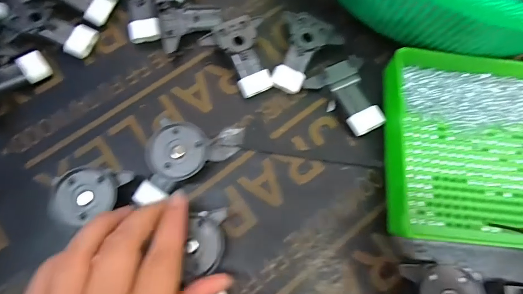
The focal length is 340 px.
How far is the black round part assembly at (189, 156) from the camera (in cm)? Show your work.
Endpoints: (131, 199), (244, 128)
True span ≈ 10.4 cm
Span in pixels = √((244 - 131)² + (199 - 128)²) = 133 px
Depth = focal length × true span / span in pixels = 340 × 10.4 / 133 = 26.6 cm
